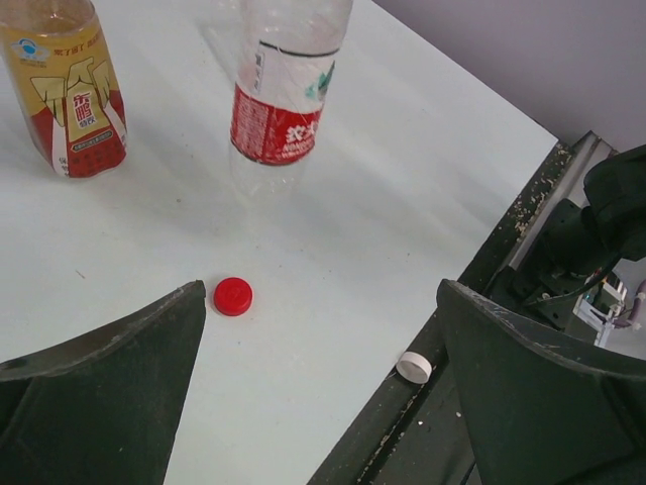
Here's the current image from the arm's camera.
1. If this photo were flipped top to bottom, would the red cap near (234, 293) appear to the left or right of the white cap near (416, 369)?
left
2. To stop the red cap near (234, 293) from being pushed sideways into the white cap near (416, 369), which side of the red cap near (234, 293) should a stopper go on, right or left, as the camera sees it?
right
